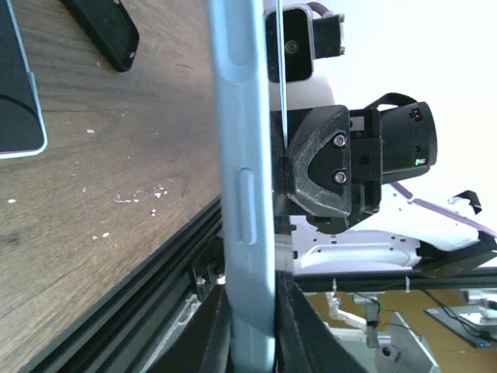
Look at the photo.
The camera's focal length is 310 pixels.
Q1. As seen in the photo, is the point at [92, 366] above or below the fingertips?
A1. below

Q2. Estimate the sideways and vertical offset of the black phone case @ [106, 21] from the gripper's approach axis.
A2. left: 16 centimetres and up: 10 centimetres

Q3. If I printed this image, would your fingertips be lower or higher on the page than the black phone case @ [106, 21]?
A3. lower

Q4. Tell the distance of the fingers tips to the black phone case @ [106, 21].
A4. roughly 36 centimetres

